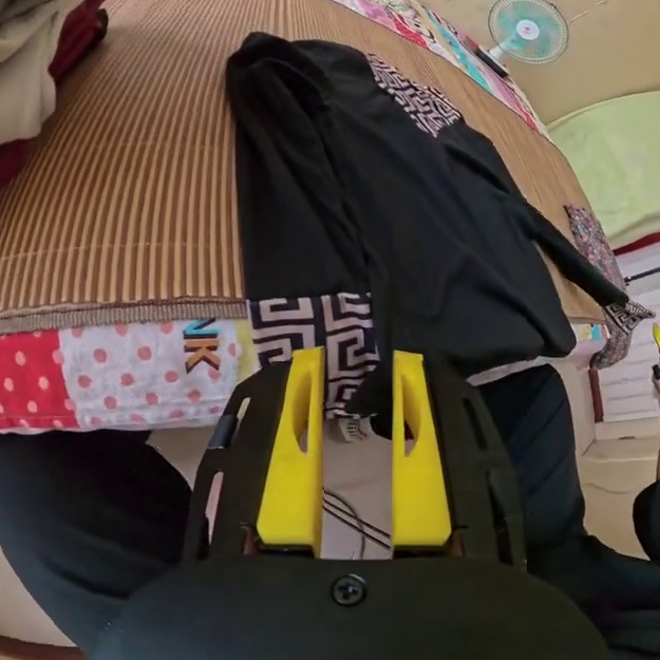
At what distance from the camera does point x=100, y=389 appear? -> That's 17.7 centimeters.
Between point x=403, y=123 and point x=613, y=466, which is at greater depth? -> Point x=613, y=466 is farther.
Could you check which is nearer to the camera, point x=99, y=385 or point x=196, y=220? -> That would be point x=99, y=385.
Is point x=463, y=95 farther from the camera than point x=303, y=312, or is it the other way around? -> Point x=463, y=95 is further.
